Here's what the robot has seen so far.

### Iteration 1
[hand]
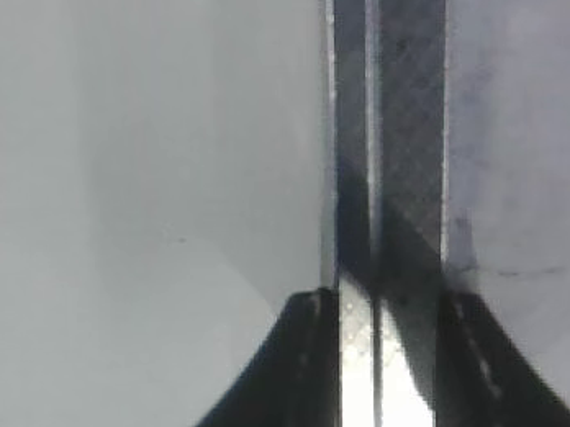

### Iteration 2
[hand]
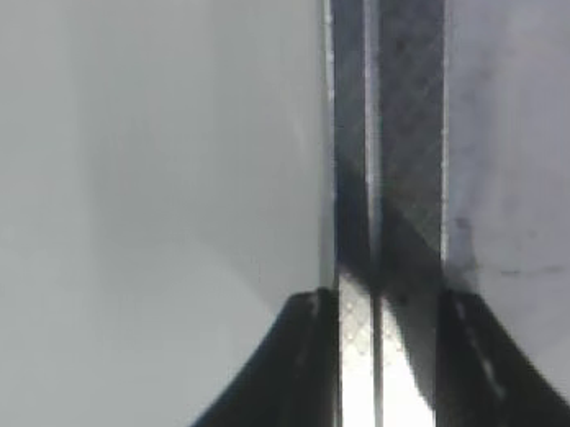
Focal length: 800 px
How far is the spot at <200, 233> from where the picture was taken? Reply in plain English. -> Roughly 12 cm.
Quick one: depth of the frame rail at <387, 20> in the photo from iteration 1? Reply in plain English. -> Roughly 10 cm.
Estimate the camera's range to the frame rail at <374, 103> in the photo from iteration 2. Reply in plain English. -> Around 11 cm.
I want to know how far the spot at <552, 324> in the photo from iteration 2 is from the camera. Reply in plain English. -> It's roughly 13 cm from the lens.
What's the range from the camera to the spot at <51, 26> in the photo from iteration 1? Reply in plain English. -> Maybe 11 cm.
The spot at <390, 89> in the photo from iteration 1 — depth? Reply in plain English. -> I'd estimate 11 cm.
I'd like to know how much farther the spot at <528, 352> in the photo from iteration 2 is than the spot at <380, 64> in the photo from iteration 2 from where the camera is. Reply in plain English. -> 2 cm farther.
